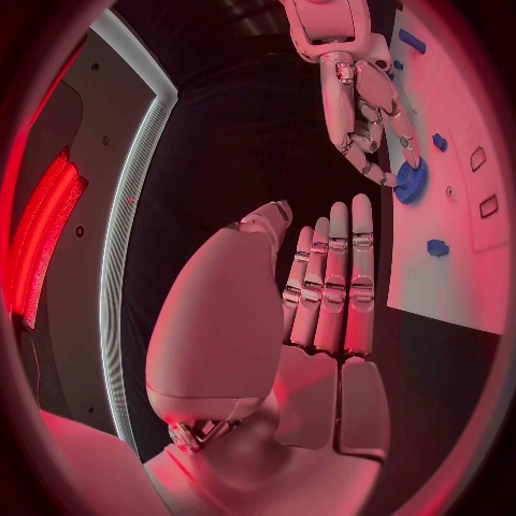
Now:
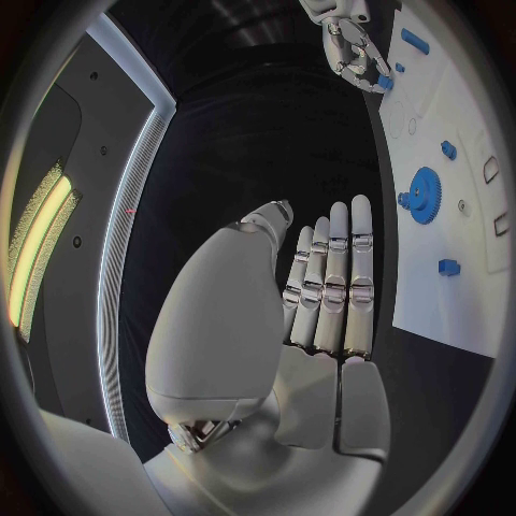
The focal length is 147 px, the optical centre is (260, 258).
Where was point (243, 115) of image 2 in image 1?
[246, 105]
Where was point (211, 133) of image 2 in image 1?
[213, 123]
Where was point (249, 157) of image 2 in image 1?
[252, 146]
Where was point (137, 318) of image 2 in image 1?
[139, 306]
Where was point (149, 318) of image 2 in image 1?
[152, 305]
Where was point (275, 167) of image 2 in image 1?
[277, 156]
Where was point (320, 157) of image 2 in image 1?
[322, 148]
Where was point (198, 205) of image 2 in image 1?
[201, 193]
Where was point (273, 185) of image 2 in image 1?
[275, 174]
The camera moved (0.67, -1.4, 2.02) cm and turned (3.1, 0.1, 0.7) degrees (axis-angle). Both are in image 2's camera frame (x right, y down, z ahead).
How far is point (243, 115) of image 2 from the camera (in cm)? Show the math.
Same point in image 1: (246, 105)
Lens distortion: small
Without the rotation = (246, 105) rotated by (-3.1, -0.1, -0.7) degrees = (245, 121)
Shift in y = 121 - 115 = 6 px, too small to triangulate
Depth by eye ≈ 71.0 cm
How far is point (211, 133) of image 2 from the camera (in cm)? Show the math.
Same point in image 1: (213, 123)
Lens distortion: too large to triangulate
Depth by eye ≈ 78.0 cm
